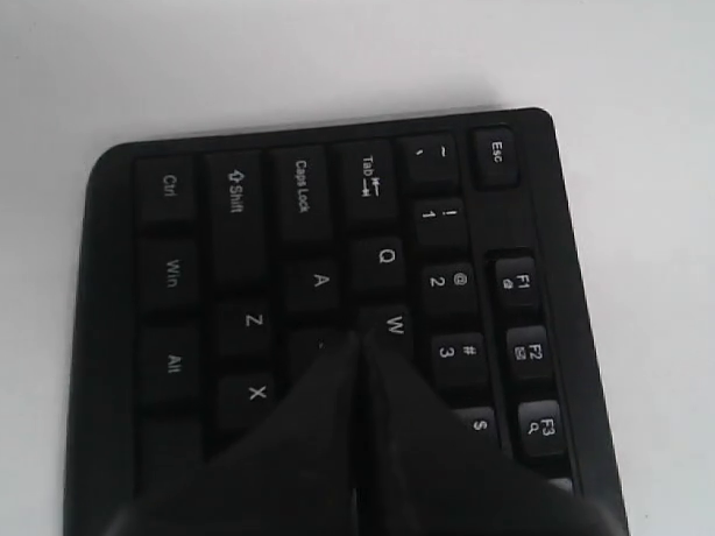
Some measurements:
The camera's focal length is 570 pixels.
Please tell me the depth of the surface at <482, 289> as seen from the camera. [cm] Round it. Answer in JSON.
=> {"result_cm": 16}
Measured from the camera, is the surface at <111, 336> farther than the surface at <386, 388>? Answer in JSON.
=> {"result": true}
Along the viewing direction, how far away is the surface at <129, 394> (cm)? Round it. Answer in JSON.
=> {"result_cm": 15}
What's the z-distance of the surface at <243, 485> from the camera (cm)? Round it. Answer in JSON.
=> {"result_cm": 6}
